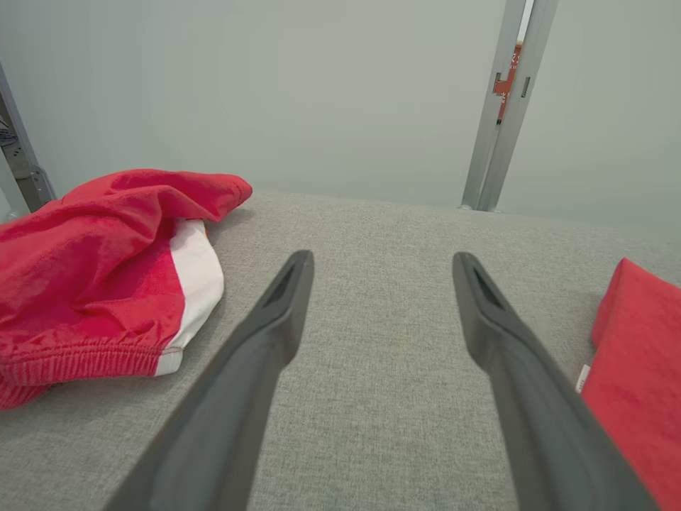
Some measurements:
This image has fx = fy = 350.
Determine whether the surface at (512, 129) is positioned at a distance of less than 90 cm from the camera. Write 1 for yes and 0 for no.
1
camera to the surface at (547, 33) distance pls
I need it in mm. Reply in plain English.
The surface at (547, 33) sits 526 mm from the camera.
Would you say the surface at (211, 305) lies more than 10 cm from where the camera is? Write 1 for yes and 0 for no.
1
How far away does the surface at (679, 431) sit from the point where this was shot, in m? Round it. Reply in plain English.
The surface at (679, 431) appears at a camera distance of 0.16 m.
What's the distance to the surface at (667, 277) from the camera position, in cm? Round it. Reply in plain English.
The surface at (667, 277) has a depth from the camera of 30 cm.
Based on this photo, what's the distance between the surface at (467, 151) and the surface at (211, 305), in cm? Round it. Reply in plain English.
The direct distance between the surface at (467, 151) and the surface at (211, 305) works out to 58 cm.
